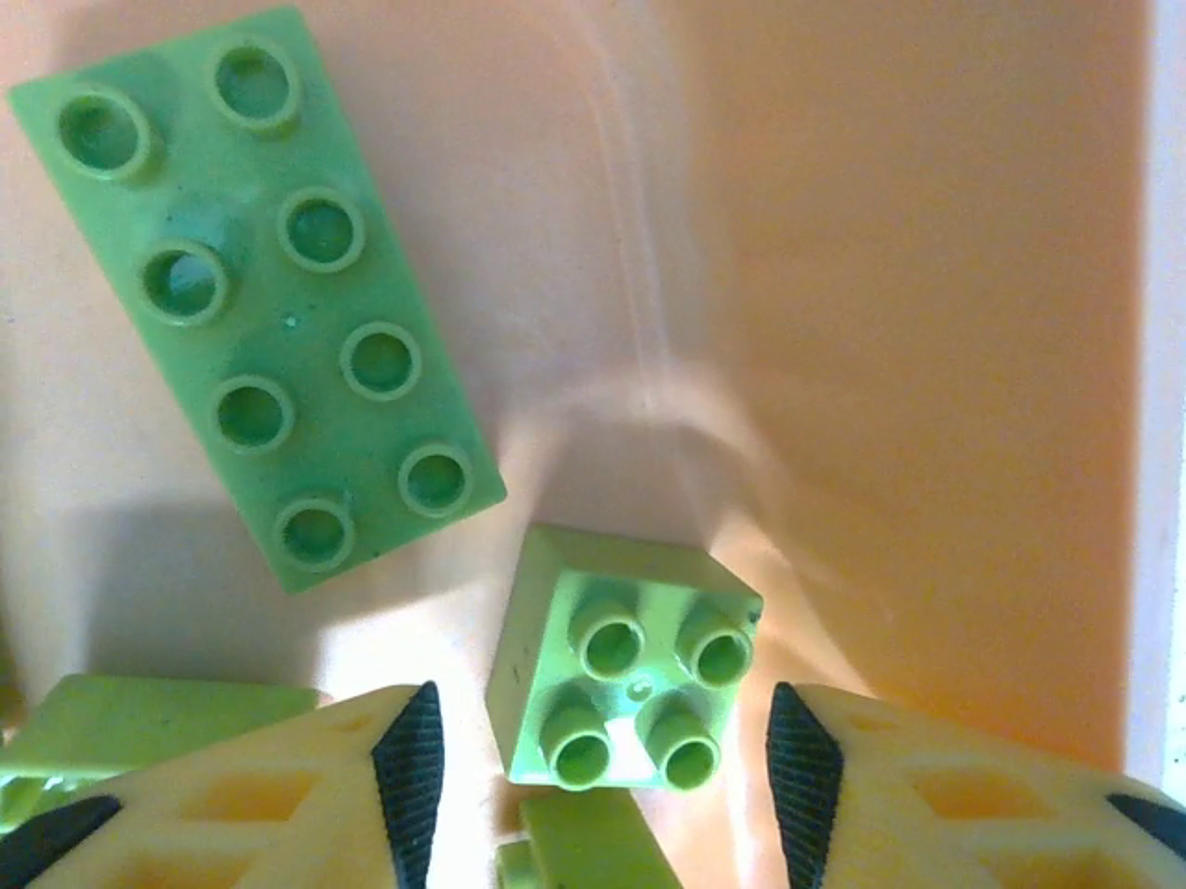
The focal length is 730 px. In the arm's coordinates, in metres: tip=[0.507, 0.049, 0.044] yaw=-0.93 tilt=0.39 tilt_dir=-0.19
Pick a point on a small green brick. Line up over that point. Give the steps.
Small green brick: at (621, 676)
Where the gripper would land: (594, 699)
Gap right in the picture: about 0.003 m
Gap up in the picture: about 0.004 m
Picture right, in the arm's axes = (cos(yaw), sin(yaw)) = (cos(-0.93), sin(-0.93)) = (0.598, -0.802)
Picture up, in the arm's axes = (-sin(yaw), cos(yaw)) = (0.802, 0.598)
Move = gap right * picture right + gap up * picture up = 0.003 * (0.598, -0.802) + 0.004 * (0.802, 0.598) = (0.005, 0.000) m
Goal = tip + move = (0.507, 0.049) + (0.005, 0.000) = (0.512, 0.049) m
Distance to move = sqrt(0.005^2 + 0.000^2) = 0.005 m
Lined up before the move (within 0.02 m)? 0.005 < 0.02, so yes
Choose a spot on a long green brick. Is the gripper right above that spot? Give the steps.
Long green brick: at (260, 297)
Where the gripper would land: (594, 699)
Gap right in the picture: about -0.037 m
Gap up in the picture: about 0.054 m
Picture right, in the arm's axes = (cos(yaw), sin(yaw)) = (cos(-0.93), sin(-0.93)) = (0.598, -0.802)
Picture up, in the arm's axes = (-sin(yaw), cos(yaw)) = (0.802, 0.598)
Move = gap right * picture right + gap up * picture up = -0.037 * (0.598, -0.802) + 0.054 * (0.802, 0.598) = (0.021, 0.062) m
Goal = tip + move = (0.507, 0.049) + (0.021, 0.062) = (0.528, 0.111) m
Distance to move = sqrt(0.021^2 + 0.062^2) = 0.065 m
Lined up (within 0.02 m)? 0.065 >= 0.02, so no
